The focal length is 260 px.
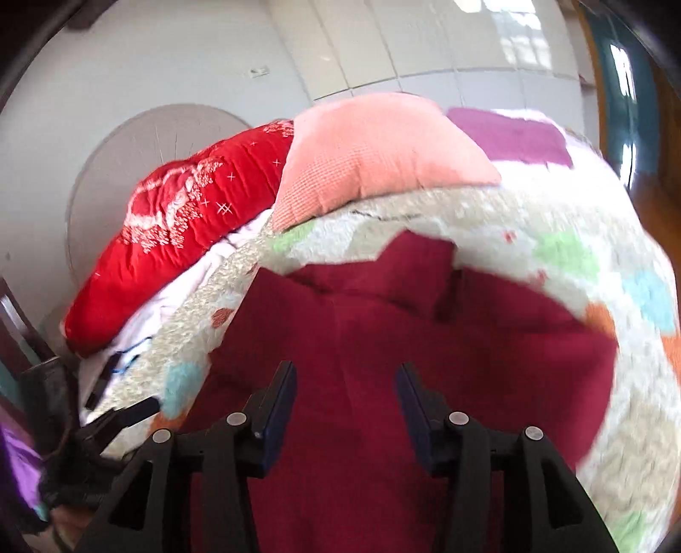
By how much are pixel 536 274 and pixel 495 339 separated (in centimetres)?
10.6

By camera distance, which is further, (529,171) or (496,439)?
(529,171)

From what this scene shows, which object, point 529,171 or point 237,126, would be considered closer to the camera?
point 529,171

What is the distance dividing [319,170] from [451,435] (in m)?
0.426

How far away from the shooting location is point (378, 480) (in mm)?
151

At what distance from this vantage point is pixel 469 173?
1.160ft

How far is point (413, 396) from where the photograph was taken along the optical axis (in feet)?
0.298

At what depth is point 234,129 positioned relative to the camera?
1.381 m

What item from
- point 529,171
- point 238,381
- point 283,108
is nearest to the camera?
point 238,381

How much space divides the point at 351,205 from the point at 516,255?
0.295 metres

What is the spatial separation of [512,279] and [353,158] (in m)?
0.302

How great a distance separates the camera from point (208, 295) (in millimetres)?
432

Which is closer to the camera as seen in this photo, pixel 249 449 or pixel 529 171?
pixel 249 449

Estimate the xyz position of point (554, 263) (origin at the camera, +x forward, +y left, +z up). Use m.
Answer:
(0.220, -0.236, 0.043)

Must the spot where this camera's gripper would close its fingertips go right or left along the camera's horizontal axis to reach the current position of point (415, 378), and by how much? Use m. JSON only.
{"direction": "right", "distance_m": 0.028}

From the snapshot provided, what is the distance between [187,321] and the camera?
1.308 ft

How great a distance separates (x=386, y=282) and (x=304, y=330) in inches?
3.86

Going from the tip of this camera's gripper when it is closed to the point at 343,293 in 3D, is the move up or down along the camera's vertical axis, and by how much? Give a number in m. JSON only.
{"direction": "up", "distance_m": 0.046}

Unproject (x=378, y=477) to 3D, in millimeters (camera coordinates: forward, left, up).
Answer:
(153, -25, -123)

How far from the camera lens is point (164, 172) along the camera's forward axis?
1.981 feet

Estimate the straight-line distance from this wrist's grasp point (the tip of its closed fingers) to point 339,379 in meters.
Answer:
0.096

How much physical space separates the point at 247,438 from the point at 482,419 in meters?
0.158

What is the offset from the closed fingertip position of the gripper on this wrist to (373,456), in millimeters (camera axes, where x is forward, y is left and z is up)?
(37, -22, -75)

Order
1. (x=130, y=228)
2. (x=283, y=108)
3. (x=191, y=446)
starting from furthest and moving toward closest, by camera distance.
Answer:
1. (x=283, y=108)
2. (x=130, y=228)
3. (x=191, y=446)

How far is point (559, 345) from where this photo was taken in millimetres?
158

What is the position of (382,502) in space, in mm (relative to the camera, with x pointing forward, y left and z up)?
(139, -28, -136)

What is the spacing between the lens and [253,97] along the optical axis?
140.0cm
